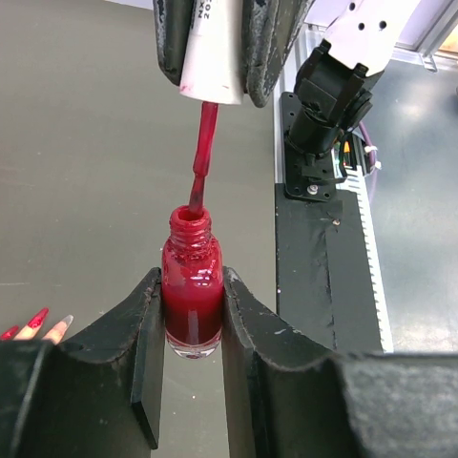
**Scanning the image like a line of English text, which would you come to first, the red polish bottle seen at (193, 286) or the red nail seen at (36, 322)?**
The red nail.

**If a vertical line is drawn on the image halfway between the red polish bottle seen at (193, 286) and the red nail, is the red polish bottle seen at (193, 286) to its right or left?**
Right.

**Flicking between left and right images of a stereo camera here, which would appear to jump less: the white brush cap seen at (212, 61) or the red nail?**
The red nail.

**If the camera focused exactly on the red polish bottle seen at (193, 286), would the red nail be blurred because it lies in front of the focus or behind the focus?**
Behind the focus.

